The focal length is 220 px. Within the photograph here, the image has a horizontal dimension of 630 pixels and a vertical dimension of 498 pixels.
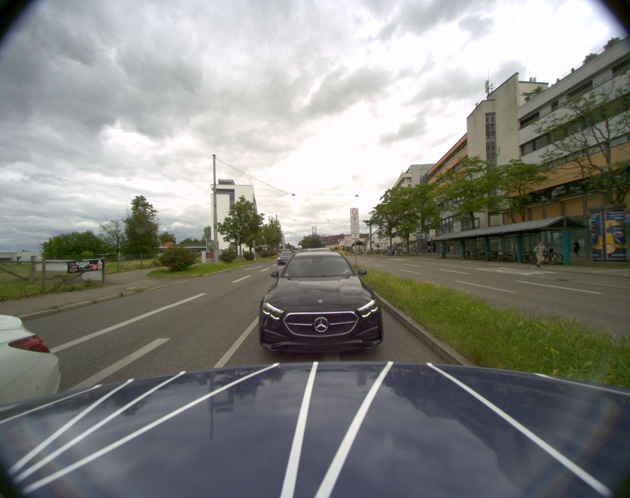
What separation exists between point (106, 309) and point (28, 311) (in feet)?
6.01

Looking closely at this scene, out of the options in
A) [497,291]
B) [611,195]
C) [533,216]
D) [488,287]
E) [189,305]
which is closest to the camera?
[189,305]

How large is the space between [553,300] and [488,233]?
56.6 ft

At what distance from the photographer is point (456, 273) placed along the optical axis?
15002 mm

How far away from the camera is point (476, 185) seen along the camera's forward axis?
26512 mm

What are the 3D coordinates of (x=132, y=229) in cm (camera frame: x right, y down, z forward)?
(-3781, -443, 4558)

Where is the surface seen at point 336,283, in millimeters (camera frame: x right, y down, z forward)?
(395, 640, 4434)

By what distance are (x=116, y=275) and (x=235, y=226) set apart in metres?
15.6

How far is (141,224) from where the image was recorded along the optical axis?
149 feet

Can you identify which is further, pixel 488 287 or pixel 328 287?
pixel 488 287

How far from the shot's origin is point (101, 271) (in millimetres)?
10157

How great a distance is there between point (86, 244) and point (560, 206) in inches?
2687

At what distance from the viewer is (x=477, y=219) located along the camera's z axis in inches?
1468

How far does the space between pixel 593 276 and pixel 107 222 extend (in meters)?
64.8

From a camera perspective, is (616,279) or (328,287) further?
(616,279)

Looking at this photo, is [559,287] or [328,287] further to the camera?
[559,287]

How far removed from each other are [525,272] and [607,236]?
5590mm

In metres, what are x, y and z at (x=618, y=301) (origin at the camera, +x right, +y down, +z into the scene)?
(9.83, 1.62, 7.19)

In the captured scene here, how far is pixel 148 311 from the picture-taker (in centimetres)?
657

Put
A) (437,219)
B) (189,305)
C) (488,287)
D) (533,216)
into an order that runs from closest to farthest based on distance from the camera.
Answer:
(189,305) → (488,287) → (533,216) → (437,219)

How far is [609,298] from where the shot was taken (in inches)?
305

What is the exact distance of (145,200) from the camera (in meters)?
51.4

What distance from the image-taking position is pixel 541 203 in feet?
87.4
